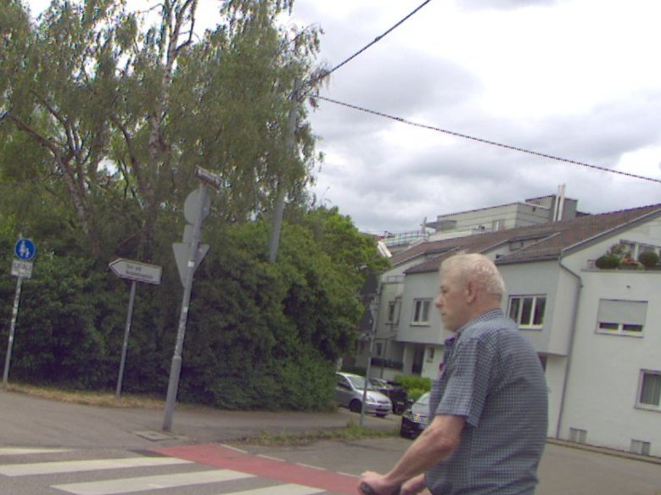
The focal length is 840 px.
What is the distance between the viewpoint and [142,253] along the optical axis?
67.2 ft

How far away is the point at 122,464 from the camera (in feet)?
33.6

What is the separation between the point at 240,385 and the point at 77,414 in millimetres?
8186

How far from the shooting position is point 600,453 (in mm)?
2606

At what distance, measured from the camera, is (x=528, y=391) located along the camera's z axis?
2569 millimetres

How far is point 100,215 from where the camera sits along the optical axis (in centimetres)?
2153

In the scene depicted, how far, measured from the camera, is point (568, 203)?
230 ft

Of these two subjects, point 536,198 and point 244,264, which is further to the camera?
point 536,198

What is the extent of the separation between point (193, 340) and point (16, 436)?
9.25m

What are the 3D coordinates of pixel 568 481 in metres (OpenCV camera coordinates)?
(0.66, 0.65, 2.56)

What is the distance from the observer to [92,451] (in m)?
10.9

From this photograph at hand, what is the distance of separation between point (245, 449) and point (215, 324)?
5.87 meters

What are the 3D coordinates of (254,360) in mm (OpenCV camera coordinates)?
(-2118, 2990, 23027)

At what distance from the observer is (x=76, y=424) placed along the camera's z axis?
12595 mm

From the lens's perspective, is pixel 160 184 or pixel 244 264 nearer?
pixel 160 184

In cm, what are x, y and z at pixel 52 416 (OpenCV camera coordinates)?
(-446, 261, 1282)

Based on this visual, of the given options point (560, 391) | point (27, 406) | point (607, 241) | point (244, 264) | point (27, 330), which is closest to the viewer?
point (560, 391)

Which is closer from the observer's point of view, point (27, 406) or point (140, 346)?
point (27, 406)

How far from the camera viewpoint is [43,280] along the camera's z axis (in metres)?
17.1

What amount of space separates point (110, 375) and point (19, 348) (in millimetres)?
2608

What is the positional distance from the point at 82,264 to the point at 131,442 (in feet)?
22.0

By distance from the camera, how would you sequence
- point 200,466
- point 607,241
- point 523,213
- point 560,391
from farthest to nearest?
point 523,213, point 607,241, point 200,466, point 560,391

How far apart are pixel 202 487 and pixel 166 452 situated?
9.52ft
